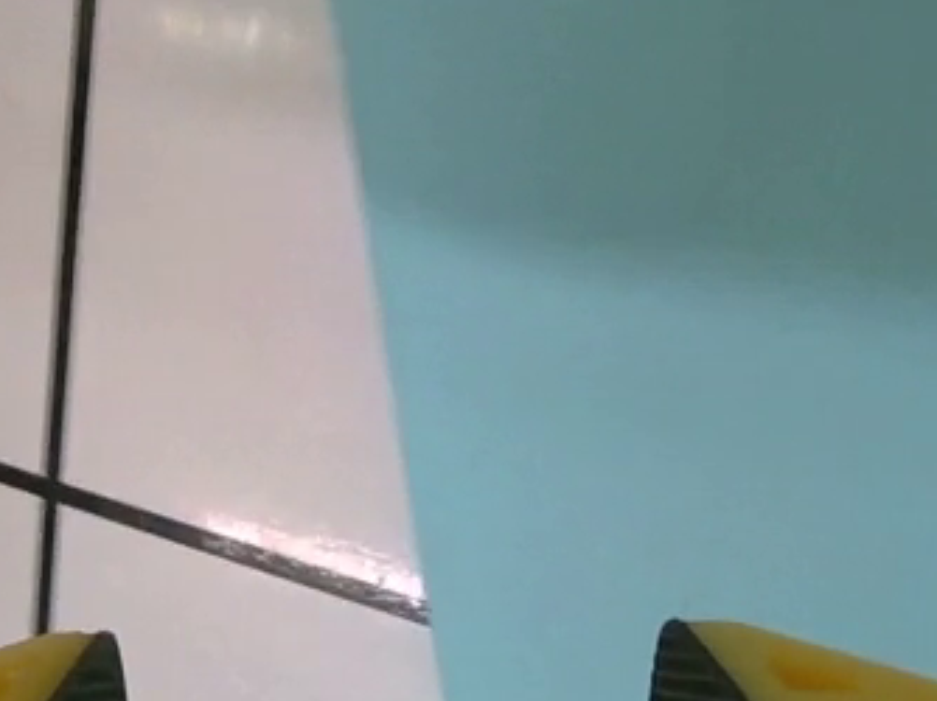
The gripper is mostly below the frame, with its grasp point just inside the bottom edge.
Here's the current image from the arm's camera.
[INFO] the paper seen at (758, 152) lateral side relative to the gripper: Right.
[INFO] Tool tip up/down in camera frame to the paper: Up.
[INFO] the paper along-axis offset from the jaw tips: 65 millimeters.
